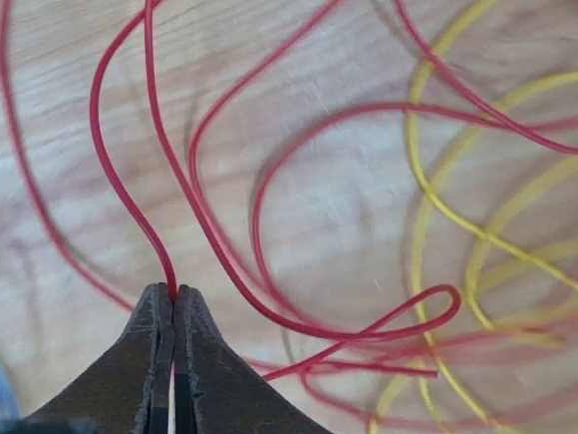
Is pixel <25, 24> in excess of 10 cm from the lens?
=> Yes.
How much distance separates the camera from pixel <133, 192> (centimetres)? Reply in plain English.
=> Pixel <133, 192> sits about 18.2 cm away.
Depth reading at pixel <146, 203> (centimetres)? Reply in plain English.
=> It's 18.4 cm away.
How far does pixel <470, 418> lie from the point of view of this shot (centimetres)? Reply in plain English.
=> Somewhere near 22.7 cm.
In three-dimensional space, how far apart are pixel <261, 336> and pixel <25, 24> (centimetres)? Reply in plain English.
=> They're about 11.5 cm apart.
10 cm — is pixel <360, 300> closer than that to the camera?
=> No.
